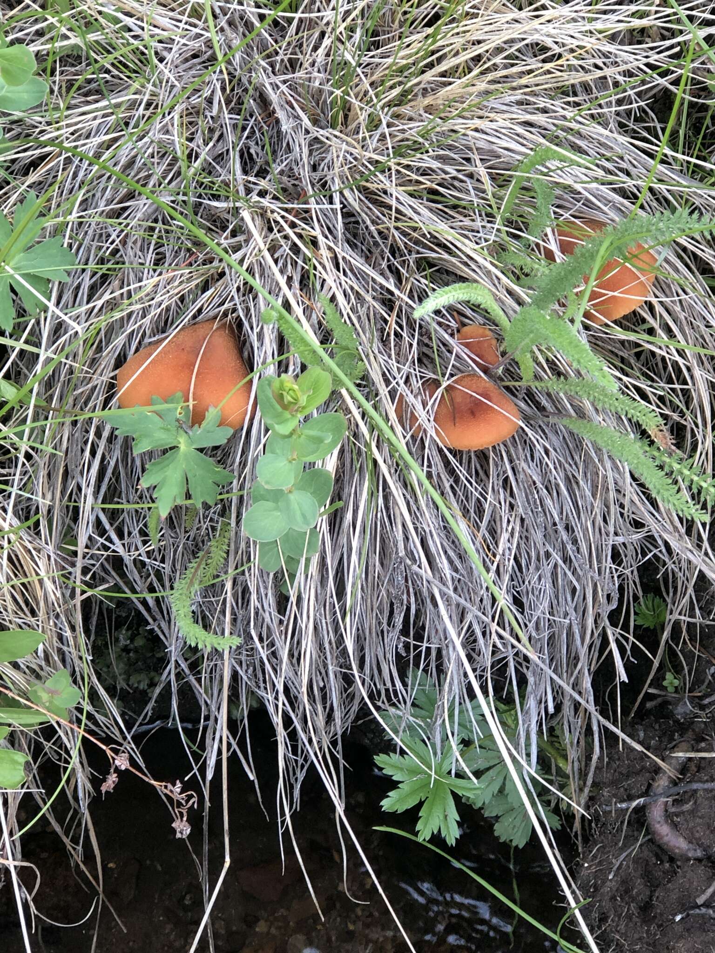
What would the green plant sprout at pixel (x=298, y=448) measure tip to tip (m)? A rough figure will do. close to 0.12m
Can I get the width of the orange mushroom cap at pixel (x=191, y=372) (m)? A rough figure will do. Maybe 0.05m.
Say the depth of the orange mushroom cap at pixel (x=191, y=372). (in m) A rough figure will do. Roughly 0.44m from the viewpoint.
Does the feathery yarrow leaf at pixel (x=635, y=463) measure wider than 0.03m across? no
